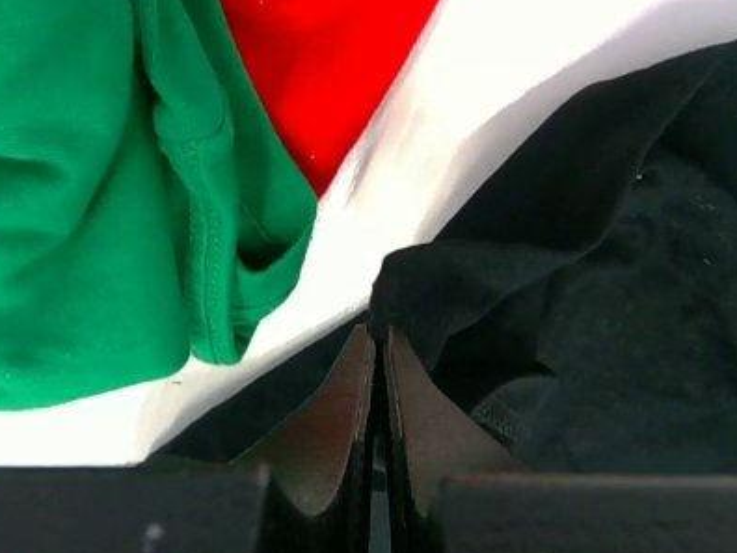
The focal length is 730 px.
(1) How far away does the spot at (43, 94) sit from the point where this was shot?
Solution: ~13 centimetres
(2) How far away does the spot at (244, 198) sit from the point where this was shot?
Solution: ~17 centimetres
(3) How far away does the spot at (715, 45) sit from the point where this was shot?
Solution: ~18 centimetres
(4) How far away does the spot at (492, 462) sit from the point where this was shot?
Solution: ~8 centimetres
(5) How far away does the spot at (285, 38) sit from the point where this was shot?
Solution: ~16 centimetres
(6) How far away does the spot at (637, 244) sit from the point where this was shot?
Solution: ~22 centimetres
